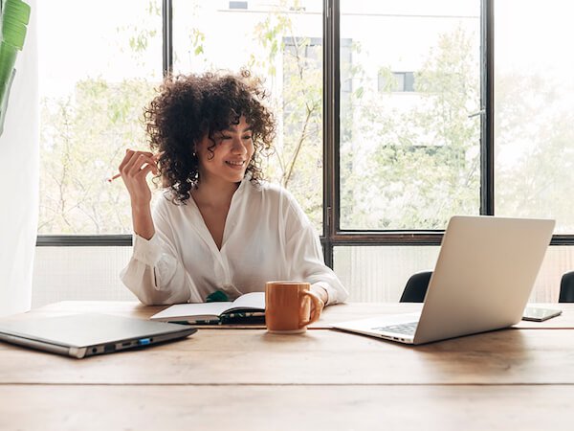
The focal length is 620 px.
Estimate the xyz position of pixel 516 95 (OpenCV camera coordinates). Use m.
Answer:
(1.18, -0.62, 3.18)

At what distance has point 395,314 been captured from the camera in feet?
4.90

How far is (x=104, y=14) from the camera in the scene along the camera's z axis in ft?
10.3

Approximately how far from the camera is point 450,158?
3.17 metres

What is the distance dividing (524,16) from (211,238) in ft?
7.18

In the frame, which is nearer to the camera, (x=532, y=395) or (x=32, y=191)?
(x=532, y=395)

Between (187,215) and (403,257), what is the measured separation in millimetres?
1450

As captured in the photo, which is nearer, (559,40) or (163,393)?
(163,393)

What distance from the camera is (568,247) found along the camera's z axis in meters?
3.16

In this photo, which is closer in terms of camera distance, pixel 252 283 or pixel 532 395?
pixel 532 395

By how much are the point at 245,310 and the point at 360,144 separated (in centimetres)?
192

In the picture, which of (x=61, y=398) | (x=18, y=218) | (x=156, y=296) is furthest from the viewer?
(x=18, y=218)

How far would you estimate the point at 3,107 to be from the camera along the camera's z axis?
264 cm

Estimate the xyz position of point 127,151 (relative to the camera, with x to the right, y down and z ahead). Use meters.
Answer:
(-0.49, -0.20, 1.90)

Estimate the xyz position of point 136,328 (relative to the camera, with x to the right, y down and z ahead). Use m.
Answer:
(-0.28, 0.21, 1.16)

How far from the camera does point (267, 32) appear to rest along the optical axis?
313 centimetres

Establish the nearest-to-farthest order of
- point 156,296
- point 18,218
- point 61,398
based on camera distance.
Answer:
point 61,398, point 156,296, point 18,218

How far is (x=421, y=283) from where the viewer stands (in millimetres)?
2213

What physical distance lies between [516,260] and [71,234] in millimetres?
2436

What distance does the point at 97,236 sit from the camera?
121 inches

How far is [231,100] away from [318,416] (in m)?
1.65

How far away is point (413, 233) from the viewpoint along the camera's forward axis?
3127 millimetres

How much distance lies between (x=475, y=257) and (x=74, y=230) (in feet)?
8.05
